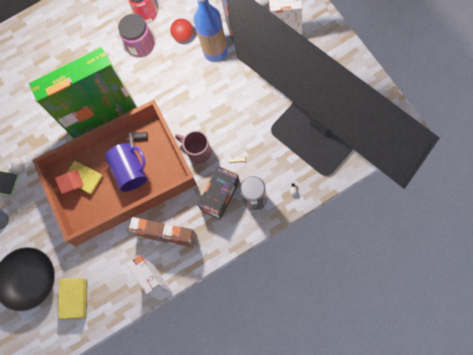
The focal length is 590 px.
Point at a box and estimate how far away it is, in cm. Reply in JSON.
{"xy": [219, 192], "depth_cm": 157.9}
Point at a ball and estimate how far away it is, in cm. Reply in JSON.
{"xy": [18, 165], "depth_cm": 168.9}
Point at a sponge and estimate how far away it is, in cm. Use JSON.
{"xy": [87, 177], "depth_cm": 167.0}
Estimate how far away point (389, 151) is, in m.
1.38
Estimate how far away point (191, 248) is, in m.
1.61
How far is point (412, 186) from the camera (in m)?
2.40
